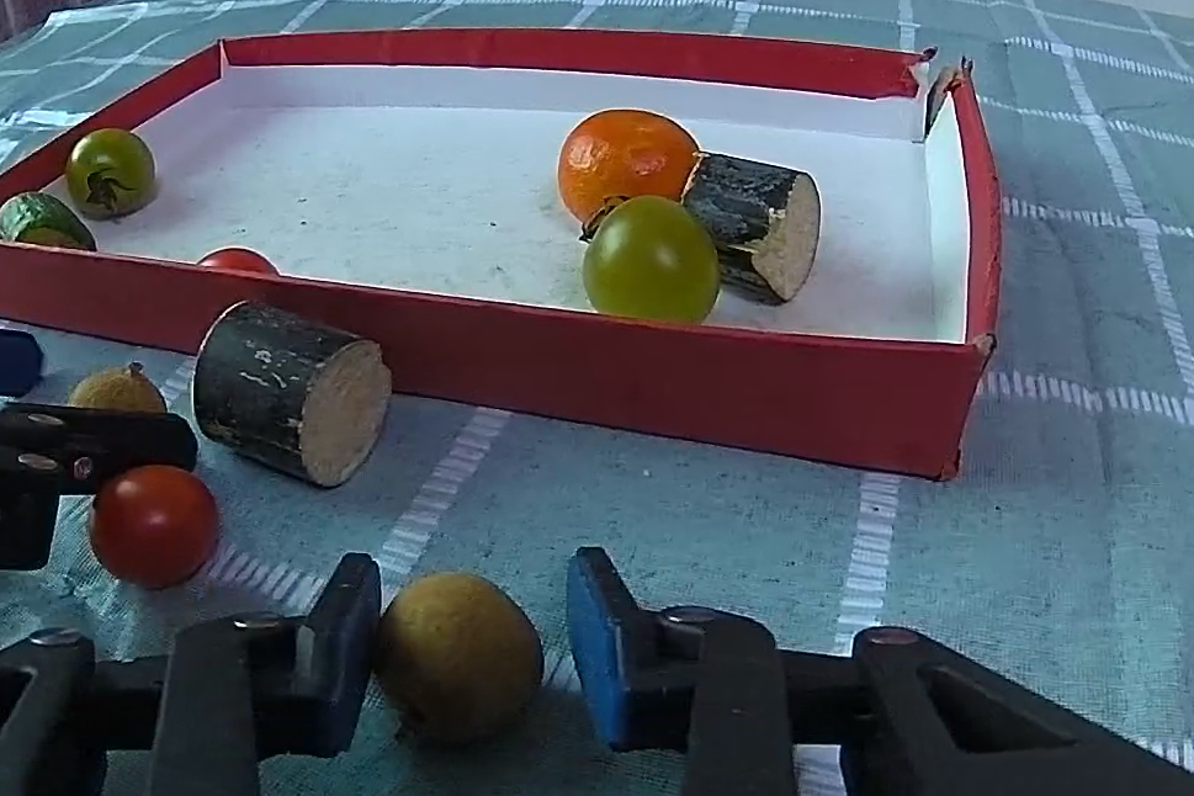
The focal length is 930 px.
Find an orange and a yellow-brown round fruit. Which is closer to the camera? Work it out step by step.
Orange: pixel (621, 155), depth ≈ 26.2 cm
Yellow-brown round fruit: pixel (457, 656), depth ≈ 12.4 cm
Compare the depths: 12.4 < 26.2
Answer: yellow-brown round fruit
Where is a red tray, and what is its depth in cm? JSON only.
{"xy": [389, 166], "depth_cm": 34.0}
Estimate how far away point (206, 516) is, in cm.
17.9
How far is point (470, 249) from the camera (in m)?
0.28
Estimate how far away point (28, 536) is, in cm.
14.6
